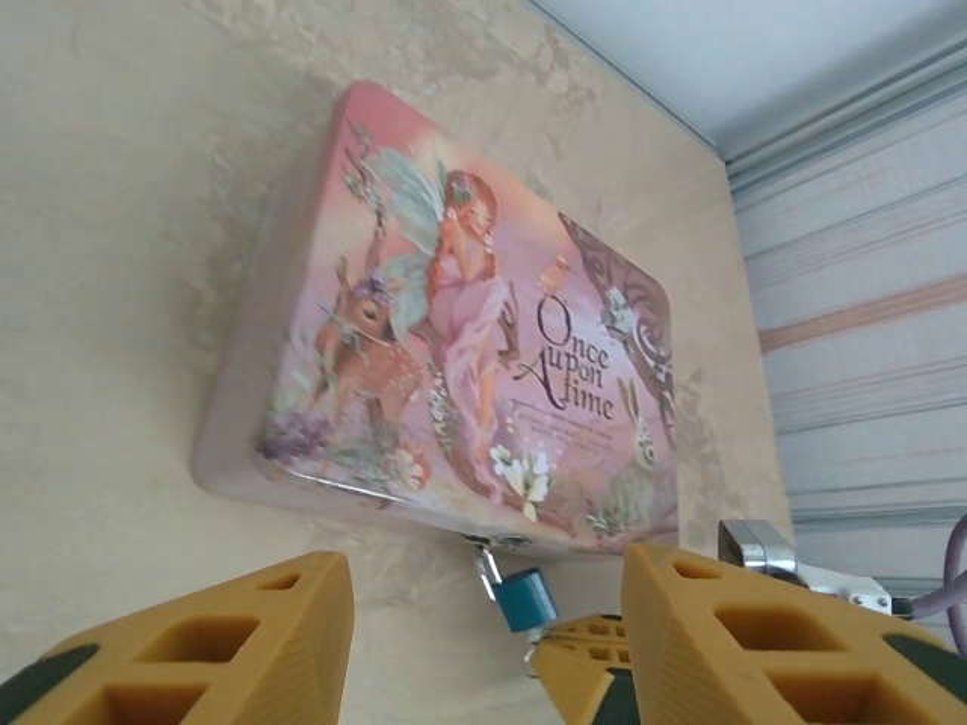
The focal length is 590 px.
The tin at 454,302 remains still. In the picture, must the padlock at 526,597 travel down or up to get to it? up
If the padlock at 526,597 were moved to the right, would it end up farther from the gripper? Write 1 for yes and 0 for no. 1
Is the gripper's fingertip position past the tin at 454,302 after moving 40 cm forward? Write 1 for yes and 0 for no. 1
